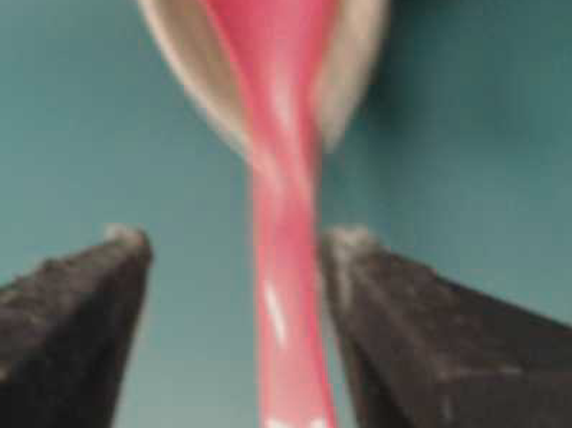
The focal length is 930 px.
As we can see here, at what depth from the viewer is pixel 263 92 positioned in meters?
0.226

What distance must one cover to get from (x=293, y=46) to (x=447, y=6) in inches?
1.74

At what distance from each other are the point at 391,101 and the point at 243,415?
0.095m

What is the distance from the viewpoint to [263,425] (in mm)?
257

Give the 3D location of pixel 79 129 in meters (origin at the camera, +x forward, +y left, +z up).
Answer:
(0.265, 0.059, 0.024)

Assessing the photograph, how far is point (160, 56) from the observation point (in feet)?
0.845

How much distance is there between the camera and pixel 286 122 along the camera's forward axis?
8.80 inches

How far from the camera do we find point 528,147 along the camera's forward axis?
23.9 cm

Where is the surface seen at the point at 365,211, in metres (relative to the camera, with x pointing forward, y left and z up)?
(0.249, -0.021, 0.001)

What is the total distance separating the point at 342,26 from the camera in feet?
0.741

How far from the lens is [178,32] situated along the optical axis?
238mm

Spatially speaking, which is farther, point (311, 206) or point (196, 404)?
point (196, 404)

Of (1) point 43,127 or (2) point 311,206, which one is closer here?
(2) point 311,206

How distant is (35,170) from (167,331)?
0.199 feet

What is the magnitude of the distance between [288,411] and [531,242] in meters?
0.077

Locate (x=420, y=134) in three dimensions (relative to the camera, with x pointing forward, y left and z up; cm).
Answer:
(24.4, -3.5, 2.1)

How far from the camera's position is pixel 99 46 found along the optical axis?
0.261 m

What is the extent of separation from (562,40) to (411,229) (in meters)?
0.060

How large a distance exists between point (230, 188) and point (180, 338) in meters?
0.045

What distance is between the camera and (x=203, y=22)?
0.243 metres

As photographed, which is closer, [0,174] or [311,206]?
[311,206]
